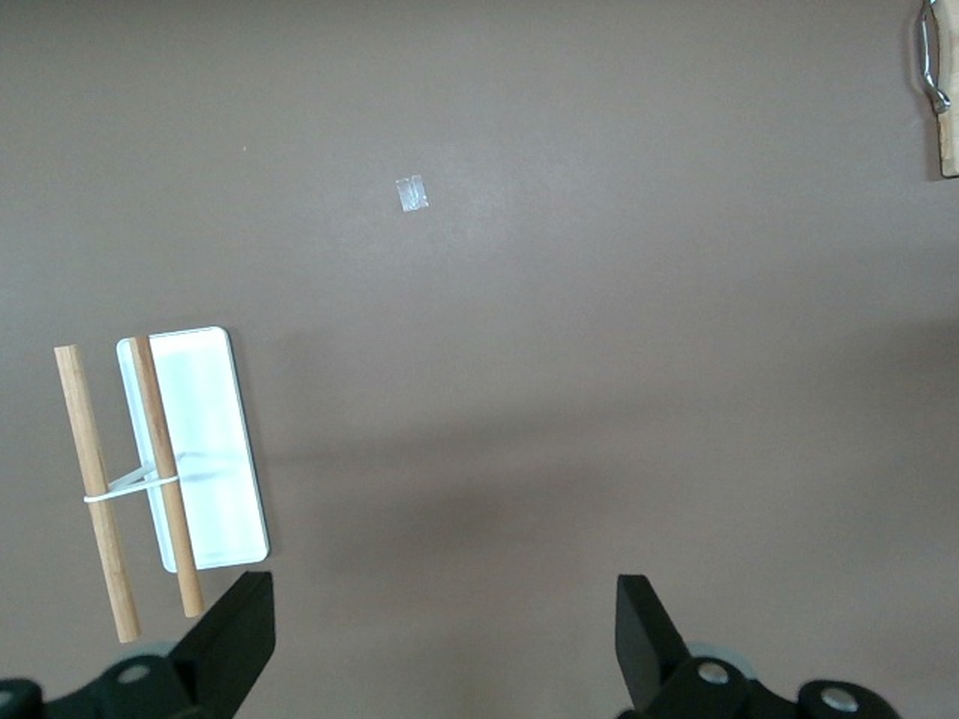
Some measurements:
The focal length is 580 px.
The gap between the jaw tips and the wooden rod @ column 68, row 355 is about 410 mm.
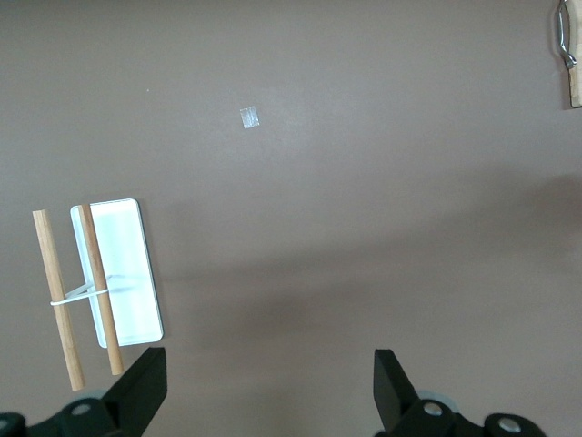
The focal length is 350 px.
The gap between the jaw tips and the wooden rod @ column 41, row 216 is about 410 mm.
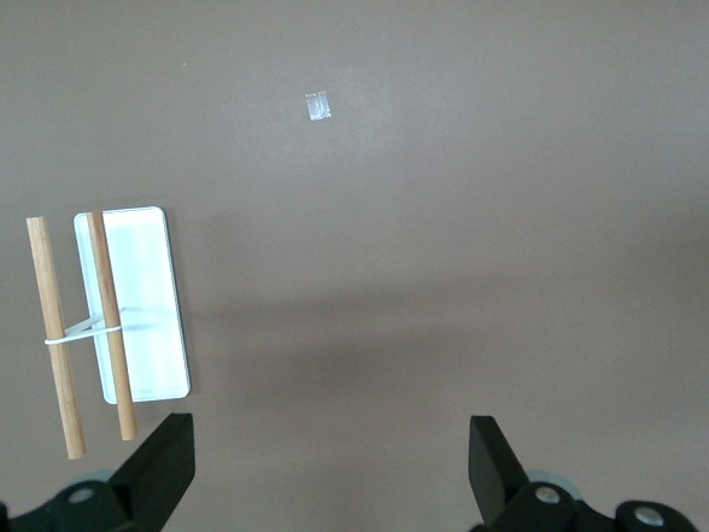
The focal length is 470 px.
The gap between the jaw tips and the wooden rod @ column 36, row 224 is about 404 mm.
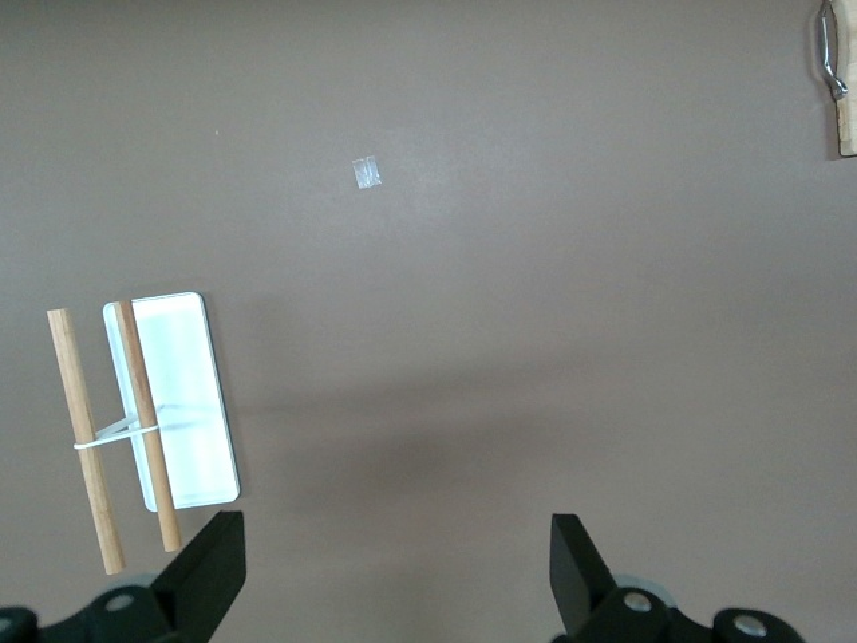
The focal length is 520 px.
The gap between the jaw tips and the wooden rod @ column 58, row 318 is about 412 mm.
